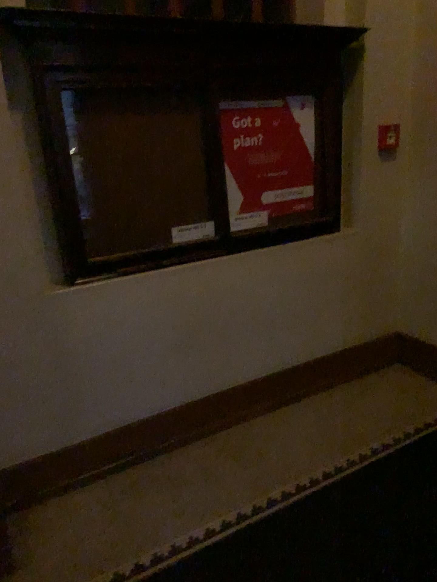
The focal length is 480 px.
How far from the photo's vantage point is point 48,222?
214 centimetres

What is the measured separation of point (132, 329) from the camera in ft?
7.59

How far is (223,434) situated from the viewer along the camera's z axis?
8.69ft

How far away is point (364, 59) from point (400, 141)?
21.6 inches

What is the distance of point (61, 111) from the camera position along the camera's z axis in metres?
2.01

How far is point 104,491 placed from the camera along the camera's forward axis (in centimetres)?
227

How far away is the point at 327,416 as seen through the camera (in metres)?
2.76

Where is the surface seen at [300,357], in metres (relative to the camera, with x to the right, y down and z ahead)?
(0.50, 0.44, 2.91)

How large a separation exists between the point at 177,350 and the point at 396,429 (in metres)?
1.24

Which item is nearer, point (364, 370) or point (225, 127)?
point (225, 127)

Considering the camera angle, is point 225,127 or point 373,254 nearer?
point 225,127

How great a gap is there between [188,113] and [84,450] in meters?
1.70

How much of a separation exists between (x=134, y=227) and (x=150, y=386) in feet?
2.63

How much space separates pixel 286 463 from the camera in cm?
238

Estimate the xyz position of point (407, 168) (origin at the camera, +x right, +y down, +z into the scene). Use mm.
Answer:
(1178, -723, 2994)

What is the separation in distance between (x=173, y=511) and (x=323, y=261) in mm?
1576

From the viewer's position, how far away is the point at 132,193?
7.52 feet

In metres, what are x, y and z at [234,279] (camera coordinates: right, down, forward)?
(0.09, -0.03, 2.55)

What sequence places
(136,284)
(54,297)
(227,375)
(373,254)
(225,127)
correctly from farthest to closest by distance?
(373,254) > (227,375) > (225,127) > (136,284) > (54,297)

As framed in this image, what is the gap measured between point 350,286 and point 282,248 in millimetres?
618

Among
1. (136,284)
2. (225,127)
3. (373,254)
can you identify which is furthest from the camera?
(373,254)

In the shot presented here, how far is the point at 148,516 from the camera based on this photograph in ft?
6.88

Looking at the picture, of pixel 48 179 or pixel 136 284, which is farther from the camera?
pixel 136 284
